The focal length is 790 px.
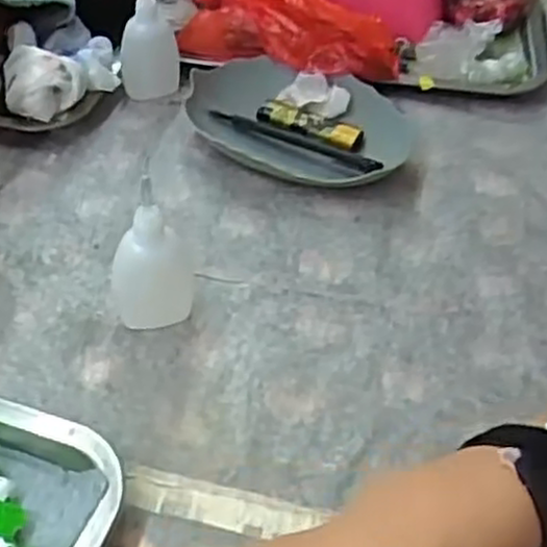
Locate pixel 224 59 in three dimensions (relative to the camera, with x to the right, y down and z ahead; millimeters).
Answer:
(-39, -169, 614)

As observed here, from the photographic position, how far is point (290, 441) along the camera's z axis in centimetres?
39.8

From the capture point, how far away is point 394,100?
1.941ft

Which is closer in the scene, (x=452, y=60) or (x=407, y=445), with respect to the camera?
(x=407, y=445)

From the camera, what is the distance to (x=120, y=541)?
0.36 meters

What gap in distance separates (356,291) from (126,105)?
247 mm

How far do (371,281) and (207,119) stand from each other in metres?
0.19

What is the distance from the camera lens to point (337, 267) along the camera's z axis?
0.49 metres

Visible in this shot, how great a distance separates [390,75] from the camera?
1.963 ft

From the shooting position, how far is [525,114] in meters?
0.60

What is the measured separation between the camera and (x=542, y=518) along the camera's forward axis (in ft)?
1.03

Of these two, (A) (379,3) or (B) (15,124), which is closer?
(B) (15,124)

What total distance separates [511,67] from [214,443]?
0.39 m

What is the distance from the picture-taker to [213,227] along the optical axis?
1.663 feet

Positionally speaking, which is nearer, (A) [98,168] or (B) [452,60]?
(A) [98,168]

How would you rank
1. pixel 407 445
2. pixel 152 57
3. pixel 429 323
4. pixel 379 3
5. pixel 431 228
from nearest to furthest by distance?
1. pixel 407 445
2. pixel 429 323
3. pixel 431 228
4. pixel 152 57
5. pixel 379 3

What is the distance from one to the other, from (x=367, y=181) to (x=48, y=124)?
0.747 ft

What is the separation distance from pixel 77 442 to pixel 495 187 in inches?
12.83

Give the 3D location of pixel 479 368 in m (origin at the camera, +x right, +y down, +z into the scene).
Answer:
(0.108, 0.050, 0.435)

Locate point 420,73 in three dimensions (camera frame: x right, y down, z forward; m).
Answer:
(0.109, -0.150, 0.598)

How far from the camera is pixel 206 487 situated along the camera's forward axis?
0.38 m

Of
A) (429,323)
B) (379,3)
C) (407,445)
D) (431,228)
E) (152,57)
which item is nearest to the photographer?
(407,445)

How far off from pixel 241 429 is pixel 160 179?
0.670 ft
